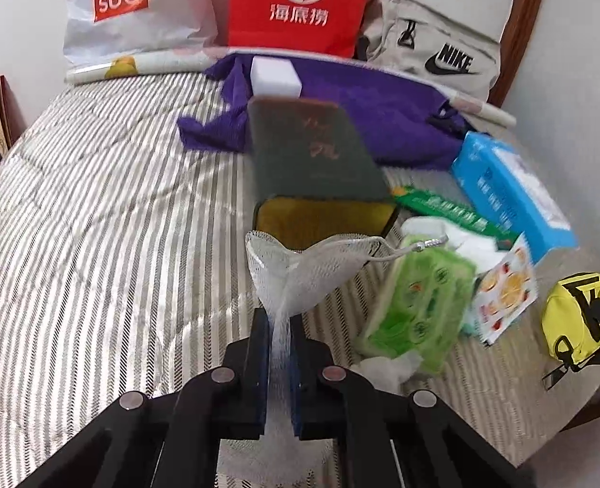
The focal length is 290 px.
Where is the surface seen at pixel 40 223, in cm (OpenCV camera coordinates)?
(-20.5, -1.6, 16.5)

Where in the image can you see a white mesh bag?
[304, 269]

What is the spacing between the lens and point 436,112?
391 mm

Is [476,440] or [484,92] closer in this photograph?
[476,440]

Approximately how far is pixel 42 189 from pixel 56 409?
19.7 cm

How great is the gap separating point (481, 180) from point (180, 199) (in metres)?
0.287

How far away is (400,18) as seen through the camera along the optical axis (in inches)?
15.86

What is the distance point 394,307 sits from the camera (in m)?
0.152

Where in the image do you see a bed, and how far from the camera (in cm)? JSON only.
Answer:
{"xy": [89, 206], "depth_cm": 18.8}

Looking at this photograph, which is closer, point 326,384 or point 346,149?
point 326,384

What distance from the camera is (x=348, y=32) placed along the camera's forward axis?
16.24 inches

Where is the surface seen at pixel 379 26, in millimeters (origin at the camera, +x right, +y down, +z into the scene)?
(159, -405, 425)

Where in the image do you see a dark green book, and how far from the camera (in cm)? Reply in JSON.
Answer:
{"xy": [318, 149], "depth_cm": 16.5}

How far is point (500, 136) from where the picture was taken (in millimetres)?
479

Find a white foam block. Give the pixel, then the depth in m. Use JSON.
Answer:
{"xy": [275, 78], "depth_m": 0.290}

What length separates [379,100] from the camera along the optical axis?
1.261 ft

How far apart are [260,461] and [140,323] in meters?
0.103

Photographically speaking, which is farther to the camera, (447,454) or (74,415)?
(74,415)

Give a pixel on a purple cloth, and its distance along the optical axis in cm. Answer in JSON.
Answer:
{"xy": [375, 111], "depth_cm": 35.7}

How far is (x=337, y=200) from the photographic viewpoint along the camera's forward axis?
0.144 m

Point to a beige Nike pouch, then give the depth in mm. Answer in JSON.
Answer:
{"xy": [437, 49], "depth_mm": 418}

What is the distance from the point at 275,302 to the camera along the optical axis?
11.9cm

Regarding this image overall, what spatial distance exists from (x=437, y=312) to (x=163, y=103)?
1.144 feet
